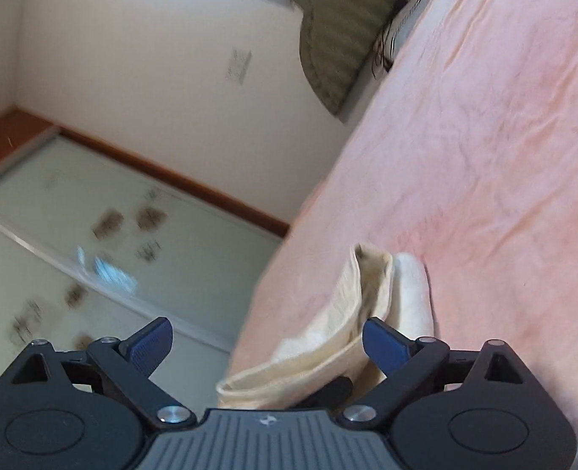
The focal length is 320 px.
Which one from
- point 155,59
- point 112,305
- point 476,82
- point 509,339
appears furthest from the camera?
point 155,59

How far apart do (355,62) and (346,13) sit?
0.232m

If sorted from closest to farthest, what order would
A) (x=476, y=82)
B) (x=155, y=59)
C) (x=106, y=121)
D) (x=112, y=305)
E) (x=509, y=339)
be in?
1. (x=509, y=339)
2. (x=476, y=82)
3. (x=112, y=305)
4. (x=155, y=59)
5. (x=106, y=121)

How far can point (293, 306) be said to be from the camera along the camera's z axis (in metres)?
0.623

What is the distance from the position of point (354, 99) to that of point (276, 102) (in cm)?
37.9

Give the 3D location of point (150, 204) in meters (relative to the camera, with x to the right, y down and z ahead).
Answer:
(-0.779, -0.179, 1.660)

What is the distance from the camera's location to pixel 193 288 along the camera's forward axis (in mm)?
1406

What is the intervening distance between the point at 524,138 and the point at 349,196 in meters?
0.411

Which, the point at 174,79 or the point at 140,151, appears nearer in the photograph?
the point at 174,79

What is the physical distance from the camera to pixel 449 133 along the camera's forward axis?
1.038 feet

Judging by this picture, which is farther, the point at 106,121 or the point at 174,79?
the point at 106,121

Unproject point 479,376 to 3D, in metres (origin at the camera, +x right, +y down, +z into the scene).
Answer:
(0.049, 0.035, 0.064)

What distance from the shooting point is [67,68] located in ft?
4.779

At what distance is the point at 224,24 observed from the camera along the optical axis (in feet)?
4.084

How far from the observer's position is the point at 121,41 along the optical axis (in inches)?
52.91

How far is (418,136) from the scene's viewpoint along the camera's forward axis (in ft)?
1.302

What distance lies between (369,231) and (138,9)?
168.2 cm

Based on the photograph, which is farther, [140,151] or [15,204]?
[140,151]

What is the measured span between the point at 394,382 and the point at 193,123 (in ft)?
5.758

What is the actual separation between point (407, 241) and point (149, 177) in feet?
5.961

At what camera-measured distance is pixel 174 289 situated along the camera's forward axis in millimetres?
1350

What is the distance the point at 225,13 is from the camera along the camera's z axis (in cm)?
121.0

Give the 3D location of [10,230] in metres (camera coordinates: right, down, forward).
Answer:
(-1.369, -0.042, 1.113)
